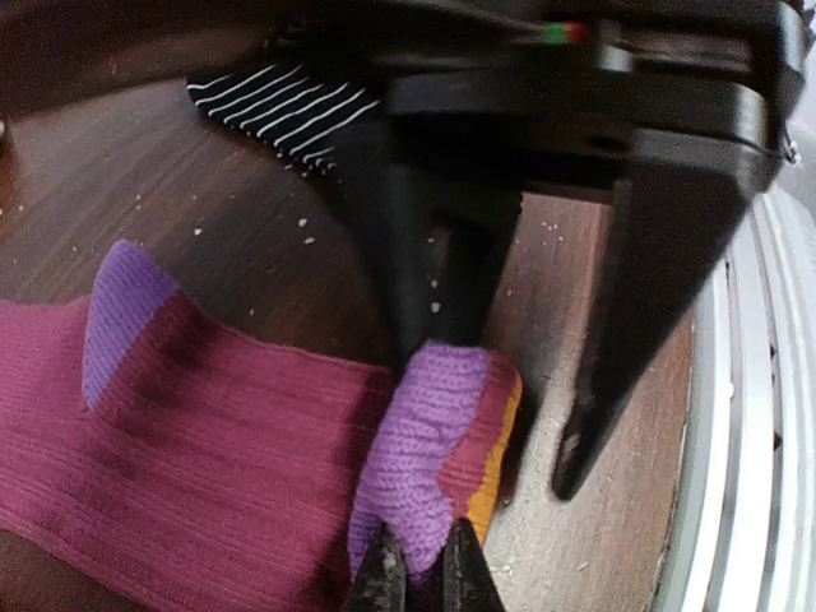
Using a camera frame where z increases straight out from the lens, is the z value of the magenta-purple sock at column 193, row 446 larger than that of the black-and-white striped sock at column 287, row 115? no
Swinging the camera right or left: which one points it more away from the magenta-purple sock at column 193, row 446? right
